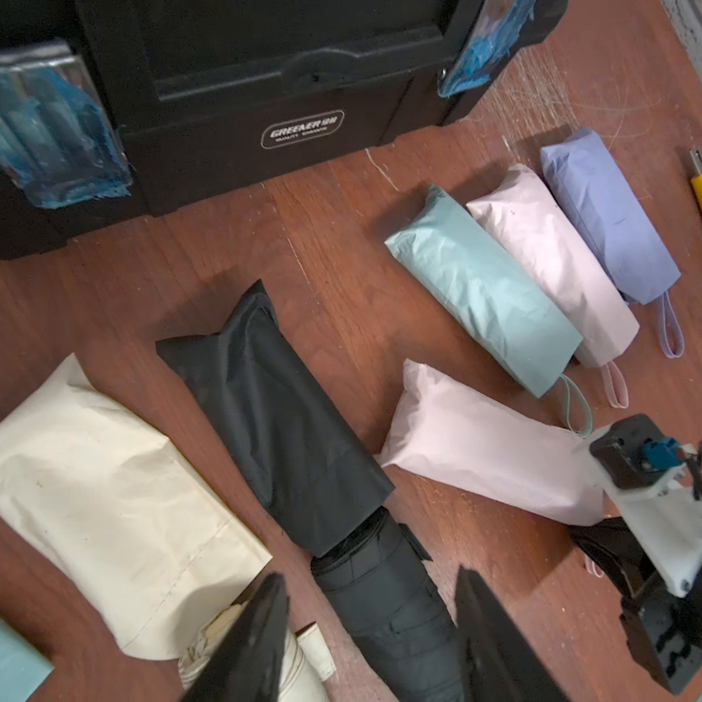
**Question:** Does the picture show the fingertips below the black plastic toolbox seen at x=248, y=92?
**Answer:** yes

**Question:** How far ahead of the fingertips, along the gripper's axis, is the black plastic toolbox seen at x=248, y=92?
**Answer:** 175 millimetres

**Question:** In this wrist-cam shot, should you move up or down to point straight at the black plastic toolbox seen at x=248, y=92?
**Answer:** up

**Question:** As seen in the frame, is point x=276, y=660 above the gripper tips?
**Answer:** no

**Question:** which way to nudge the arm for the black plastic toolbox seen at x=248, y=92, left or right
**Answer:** left

